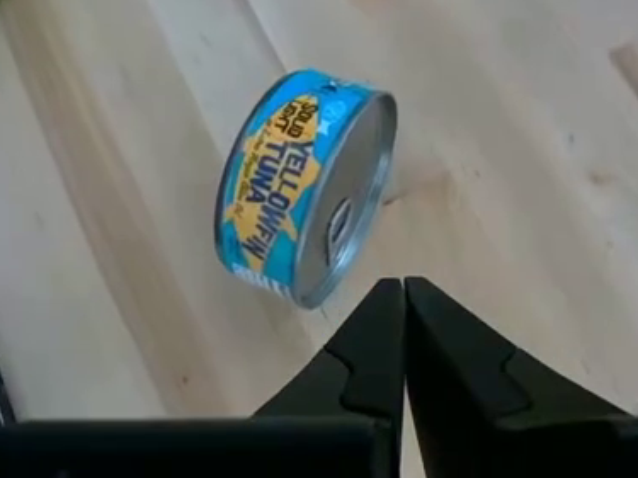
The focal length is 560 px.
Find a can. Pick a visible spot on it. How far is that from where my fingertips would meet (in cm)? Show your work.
Where the fingertips would meet: pixel (413, 309), depth: about 10.9 cm
Can: pixel (303, 191), depth: about 16.9 cm
Ahead = object depth - fingertip depth = 16.9 - 10.9 = 6.0 cm
Right of the fingertips: about -2.7 cm
Down from the fingertips: about -2.6 cm
Total distance = sqrt(ahead^2 + right^2 + down^2) = sqrt(6.0^2 + (-2.7)^2 + (-2.6)^2) = 7.1 cm
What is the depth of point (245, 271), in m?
0.188
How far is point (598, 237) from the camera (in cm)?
23.4
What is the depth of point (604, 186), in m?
0.237
